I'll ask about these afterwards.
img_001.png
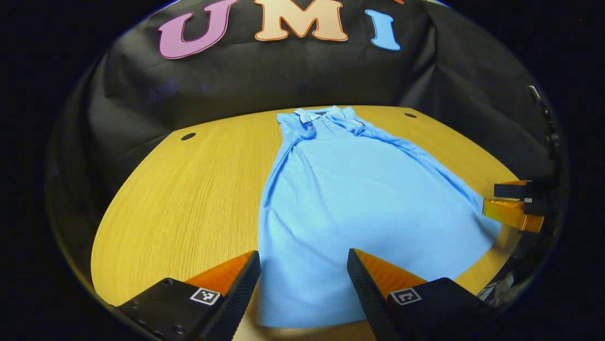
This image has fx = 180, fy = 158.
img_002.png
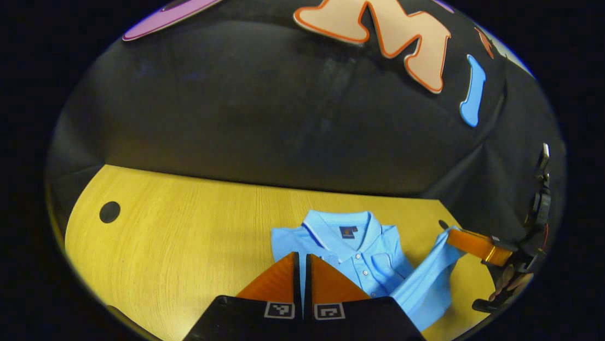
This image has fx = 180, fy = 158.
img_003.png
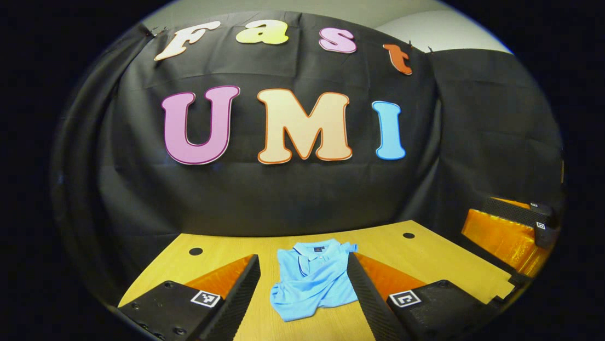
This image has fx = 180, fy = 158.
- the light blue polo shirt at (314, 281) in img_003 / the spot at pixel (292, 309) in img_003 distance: 10.9 cm
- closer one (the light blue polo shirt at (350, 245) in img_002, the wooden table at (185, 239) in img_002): the wooden table
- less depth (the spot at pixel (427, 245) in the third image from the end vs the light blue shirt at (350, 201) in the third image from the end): the spot at pixel (427, 245) in the third image from the end
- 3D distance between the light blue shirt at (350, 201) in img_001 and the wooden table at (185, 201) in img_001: 24.0 cm
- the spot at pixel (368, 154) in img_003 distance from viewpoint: 63.6 cm
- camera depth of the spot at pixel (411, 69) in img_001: 56.7 cm
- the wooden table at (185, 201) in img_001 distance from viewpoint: 22.2 cm
